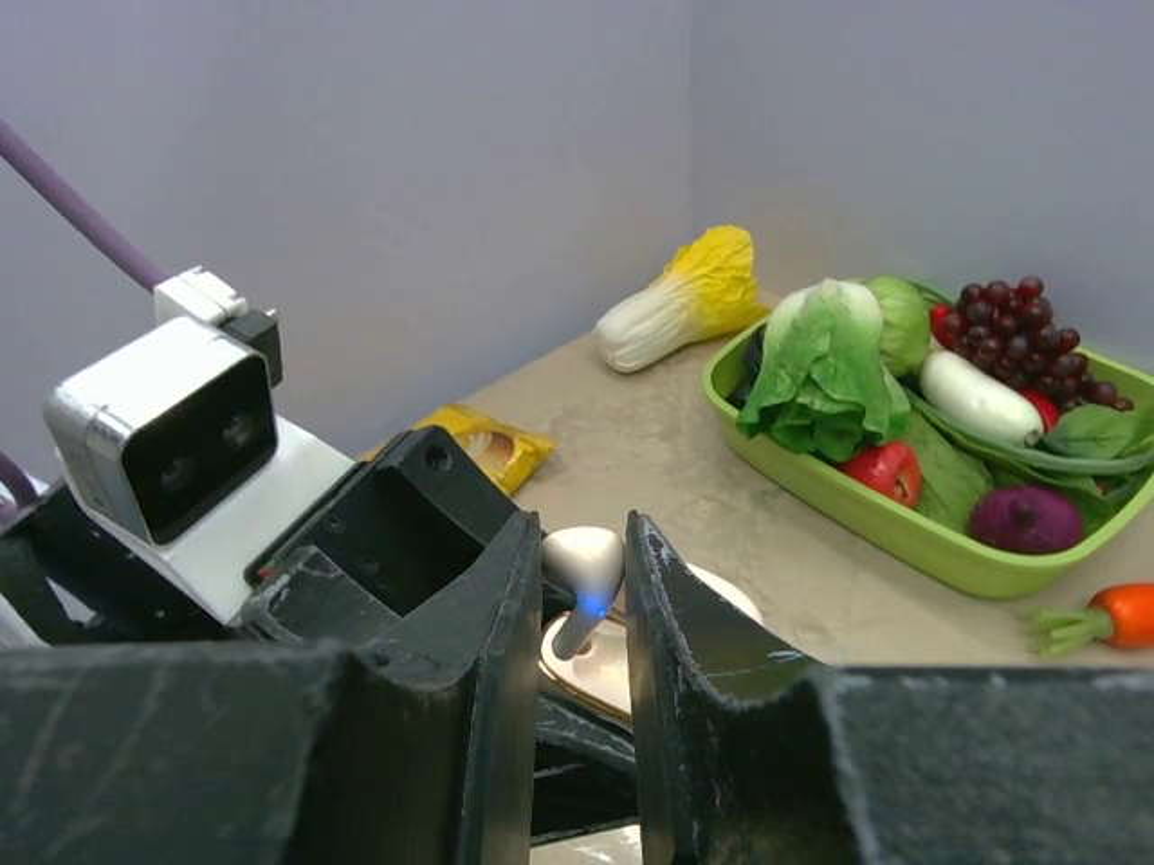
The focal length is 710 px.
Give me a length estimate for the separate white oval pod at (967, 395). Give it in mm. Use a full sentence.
The true length of the separate white oval pod at (967, 395), not its pixel size, is 114 millimeters.

